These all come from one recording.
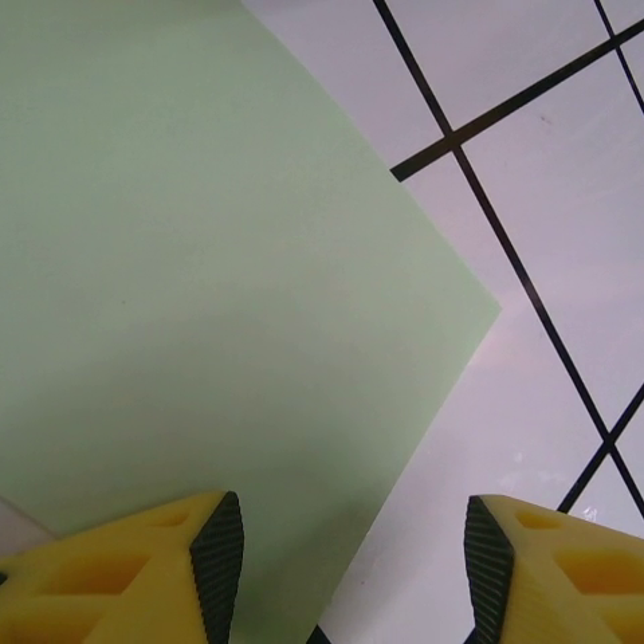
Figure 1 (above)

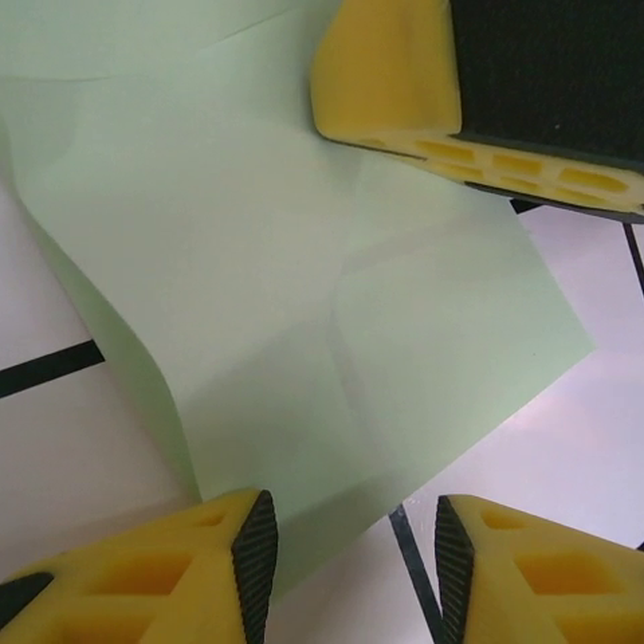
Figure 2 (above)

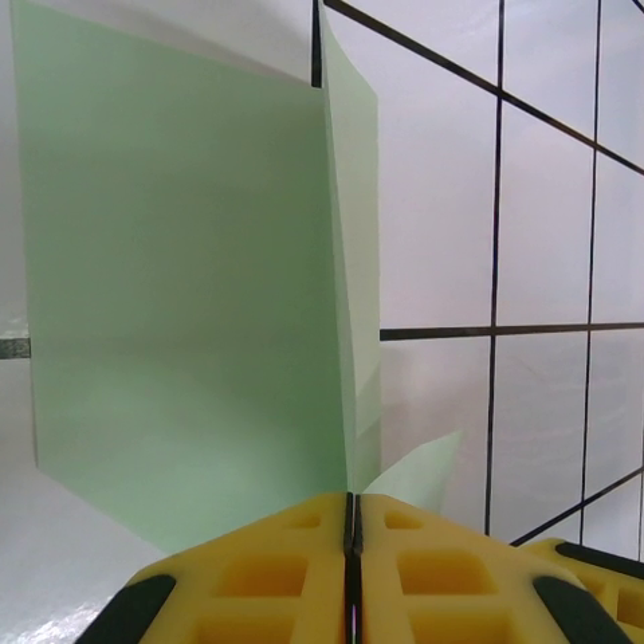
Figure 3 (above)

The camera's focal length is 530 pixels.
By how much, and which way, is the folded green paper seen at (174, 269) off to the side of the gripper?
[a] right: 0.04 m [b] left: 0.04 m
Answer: b
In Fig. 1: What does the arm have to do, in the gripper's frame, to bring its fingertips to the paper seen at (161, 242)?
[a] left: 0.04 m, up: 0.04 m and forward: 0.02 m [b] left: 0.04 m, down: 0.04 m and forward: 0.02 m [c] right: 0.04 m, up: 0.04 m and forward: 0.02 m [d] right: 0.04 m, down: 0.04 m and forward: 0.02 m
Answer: a
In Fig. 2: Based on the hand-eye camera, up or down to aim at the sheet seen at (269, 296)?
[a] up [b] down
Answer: a
